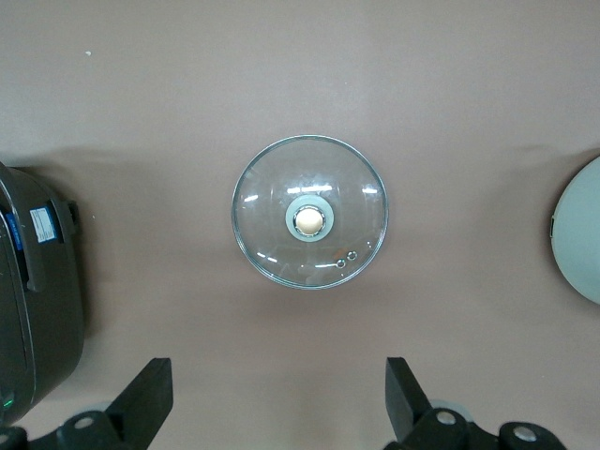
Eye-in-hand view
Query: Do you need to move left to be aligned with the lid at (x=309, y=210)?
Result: no
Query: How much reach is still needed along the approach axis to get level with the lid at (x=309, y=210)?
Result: Still 0.355 m.
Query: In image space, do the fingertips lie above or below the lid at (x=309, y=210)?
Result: In the image, the fingertips are below the lid at (x=309, y=210).
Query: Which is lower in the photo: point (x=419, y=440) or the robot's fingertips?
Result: In the photo, point (x=419, y=440) appears lower than the robot's fingertips.
